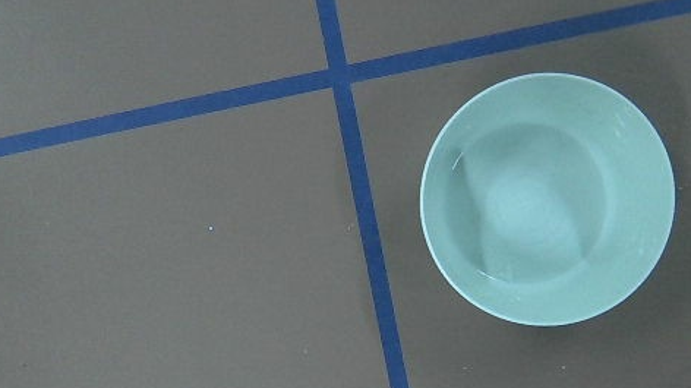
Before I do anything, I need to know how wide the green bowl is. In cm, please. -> I'd put it at 12.2 centimetres.
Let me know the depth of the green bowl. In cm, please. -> About 36.4 centimetres.
